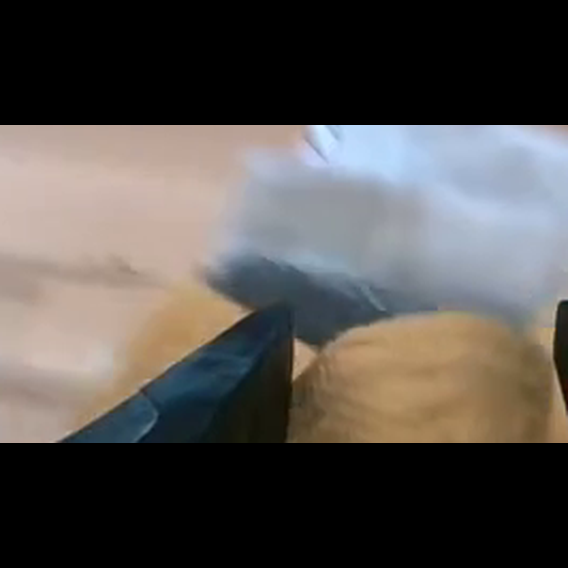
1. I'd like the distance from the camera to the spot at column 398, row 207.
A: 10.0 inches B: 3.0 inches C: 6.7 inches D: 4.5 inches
A
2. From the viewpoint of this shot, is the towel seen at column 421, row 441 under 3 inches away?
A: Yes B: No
B
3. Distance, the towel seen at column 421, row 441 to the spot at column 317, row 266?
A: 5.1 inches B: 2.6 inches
A
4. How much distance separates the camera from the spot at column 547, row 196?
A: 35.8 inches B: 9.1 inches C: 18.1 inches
B
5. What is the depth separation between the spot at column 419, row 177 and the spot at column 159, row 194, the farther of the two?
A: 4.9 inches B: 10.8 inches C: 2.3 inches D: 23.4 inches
C
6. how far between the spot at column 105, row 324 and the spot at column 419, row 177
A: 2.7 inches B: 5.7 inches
B
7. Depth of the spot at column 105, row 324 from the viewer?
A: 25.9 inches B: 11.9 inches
B
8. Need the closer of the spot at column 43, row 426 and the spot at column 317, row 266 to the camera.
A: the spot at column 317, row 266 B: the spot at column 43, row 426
A
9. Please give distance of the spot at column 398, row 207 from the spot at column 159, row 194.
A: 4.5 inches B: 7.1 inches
A
